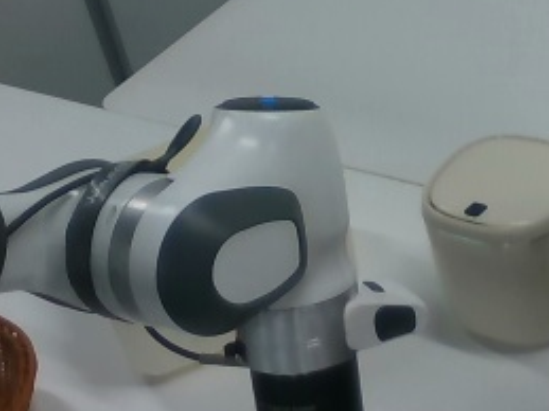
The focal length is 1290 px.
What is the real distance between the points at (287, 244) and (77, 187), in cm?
14.0
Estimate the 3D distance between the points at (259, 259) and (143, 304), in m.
0.074
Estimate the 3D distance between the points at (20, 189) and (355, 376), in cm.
25.7
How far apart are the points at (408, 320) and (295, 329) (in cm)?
8.5
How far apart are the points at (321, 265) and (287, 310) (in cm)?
3.6
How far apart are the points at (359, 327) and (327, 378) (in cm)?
4.0
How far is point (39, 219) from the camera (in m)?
0.805
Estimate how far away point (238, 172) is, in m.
0.781
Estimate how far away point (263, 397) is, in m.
0.864
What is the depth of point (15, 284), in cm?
80.1
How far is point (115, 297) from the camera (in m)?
0.777
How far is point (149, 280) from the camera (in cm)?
74.6
